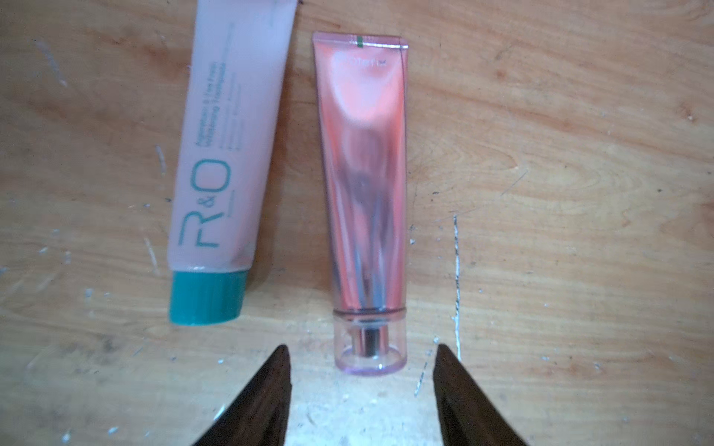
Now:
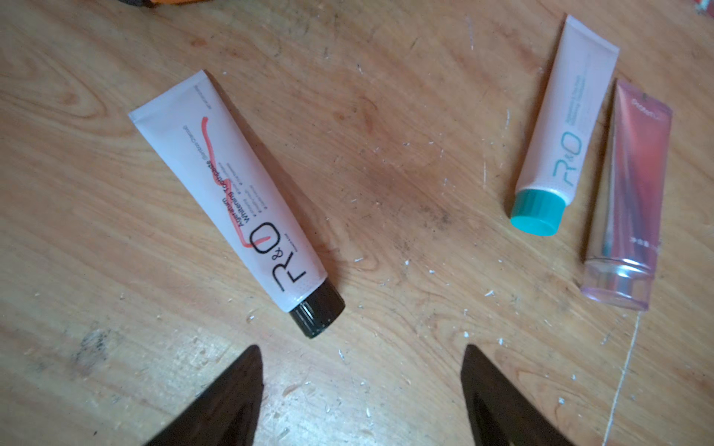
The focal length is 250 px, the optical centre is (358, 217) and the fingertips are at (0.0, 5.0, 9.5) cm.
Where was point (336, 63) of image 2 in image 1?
out of view
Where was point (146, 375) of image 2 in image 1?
out of view
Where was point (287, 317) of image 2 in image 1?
out of view
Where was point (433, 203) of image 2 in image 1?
[79, 333]
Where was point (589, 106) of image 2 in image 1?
[238, 101]
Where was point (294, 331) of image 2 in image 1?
out of view
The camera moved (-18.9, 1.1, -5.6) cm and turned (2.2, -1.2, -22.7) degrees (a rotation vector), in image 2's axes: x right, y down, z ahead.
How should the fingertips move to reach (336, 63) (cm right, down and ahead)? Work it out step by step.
Match in image 1: out of view, so can't triangulate
Depth by eye ≈ 16.7 cm
Right of the camera ≈ -1.5 cm
Down from the camera ≈ -9.6 cm
From the fingertips = (right, down, depth) - fingertips = (-1.5, -9.6, 16.7) - (0.0, 5.0, 9.5) = (-1.5, -14.6, 7.2) cm
If I closed now, would that point be between the fingertips? no
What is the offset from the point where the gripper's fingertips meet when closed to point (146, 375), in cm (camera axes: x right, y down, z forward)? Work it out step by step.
Match in image 1: out of view, so can't triangulate
Depth by eye ≈ 14.5 cm
Right of the camera ≈ -12.4 cm
Down from the camera ≈ 8.6 cm
From the fingertips = (right, down, depth) - fingertips = (-12.4, 8.6, 14.5) - (0.0, 5.0, 9.5) = (-12.4, 3.6, 5.0) cm
If I closed now, would that point be between the fingertips? no
